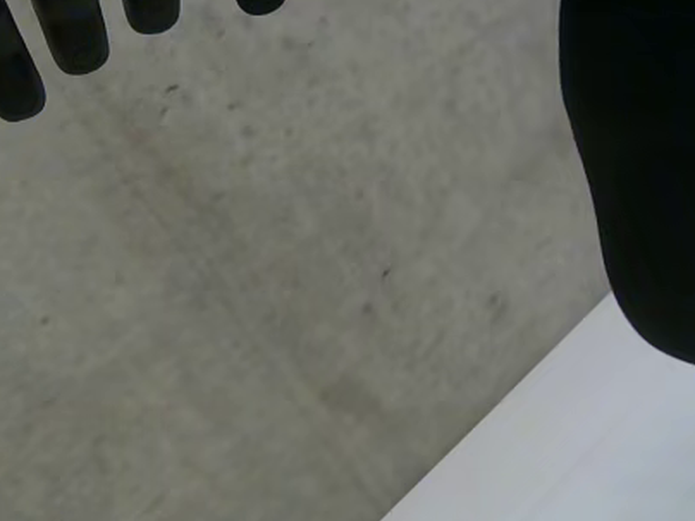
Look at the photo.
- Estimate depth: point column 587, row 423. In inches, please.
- 20.4 in
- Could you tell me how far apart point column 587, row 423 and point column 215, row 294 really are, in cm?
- 31.6 cm
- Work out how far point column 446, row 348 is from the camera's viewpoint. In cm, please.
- 66.1 cm
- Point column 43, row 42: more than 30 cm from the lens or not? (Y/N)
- Y
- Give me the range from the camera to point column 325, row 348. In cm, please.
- 61.8 cm
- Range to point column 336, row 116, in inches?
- 26.2 in
